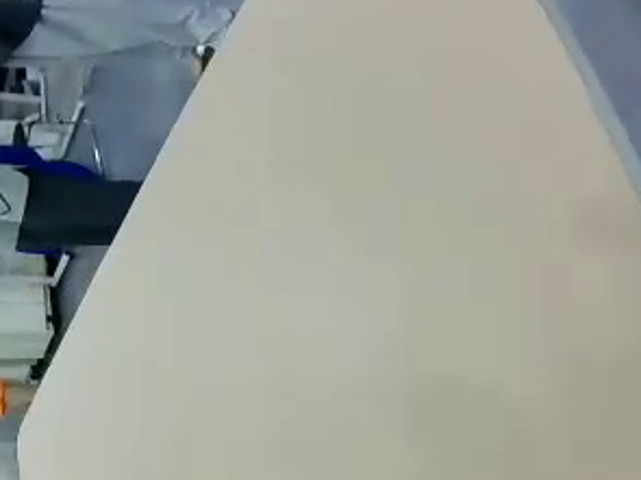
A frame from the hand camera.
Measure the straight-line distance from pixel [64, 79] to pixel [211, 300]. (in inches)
144.1
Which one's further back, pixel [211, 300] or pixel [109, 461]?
pixel [109, 461]
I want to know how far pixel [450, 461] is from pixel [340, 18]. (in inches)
10.8
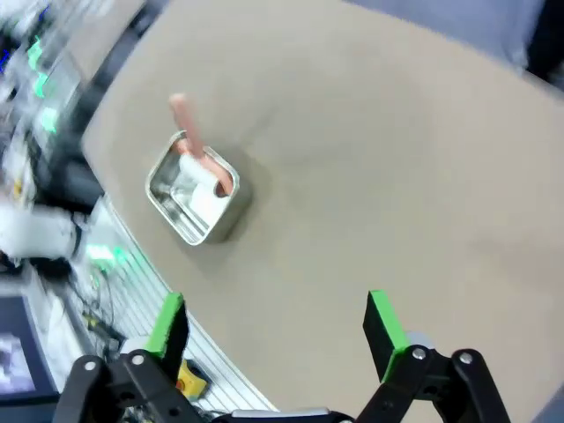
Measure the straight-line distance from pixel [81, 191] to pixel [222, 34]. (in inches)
70.5
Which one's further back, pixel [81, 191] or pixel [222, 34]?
pixel [81, 191]
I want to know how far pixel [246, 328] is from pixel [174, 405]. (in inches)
15.8
